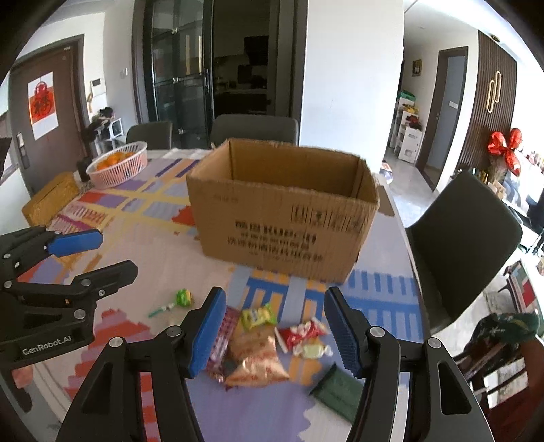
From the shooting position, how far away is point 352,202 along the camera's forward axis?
0.203 m

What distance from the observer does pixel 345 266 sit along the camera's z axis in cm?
27.2

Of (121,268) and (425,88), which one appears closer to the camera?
(121,268)

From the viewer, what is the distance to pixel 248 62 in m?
2.696

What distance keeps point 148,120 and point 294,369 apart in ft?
7.425

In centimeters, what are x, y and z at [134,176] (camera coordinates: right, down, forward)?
(-47.5, -19.6, 57.5)

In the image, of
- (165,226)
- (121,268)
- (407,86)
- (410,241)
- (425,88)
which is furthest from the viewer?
(407,86)

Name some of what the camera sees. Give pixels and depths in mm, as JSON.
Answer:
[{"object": "green packet", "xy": [335, 388], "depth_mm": 183}, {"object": "purple wrapper", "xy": [223, 335], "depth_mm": 235}, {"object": "lollipop", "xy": [177, 301], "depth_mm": 258}, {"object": "box", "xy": [282, 218], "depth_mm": 240}, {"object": "colourful patterned tablecloth", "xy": [136, 211], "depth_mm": 431}, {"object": "gold bag", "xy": [253, 357], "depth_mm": 187}]

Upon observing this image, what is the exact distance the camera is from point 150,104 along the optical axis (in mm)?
1460

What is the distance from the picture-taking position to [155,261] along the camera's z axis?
325 mm

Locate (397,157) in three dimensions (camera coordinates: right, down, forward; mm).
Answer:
(2108, -1313, 2981)

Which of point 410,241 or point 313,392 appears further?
point 410,241

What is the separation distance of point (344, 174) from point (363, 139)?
1132mm

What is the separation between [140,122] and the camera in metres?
1.516

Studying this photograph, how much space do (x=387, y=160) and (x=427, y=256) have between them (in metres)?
2.778

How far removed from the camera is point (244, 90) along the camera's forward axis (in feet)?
9.263

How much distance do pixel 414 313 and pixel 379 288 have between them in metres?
0.075

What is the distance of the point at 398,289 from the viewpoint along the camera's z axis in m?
0.294
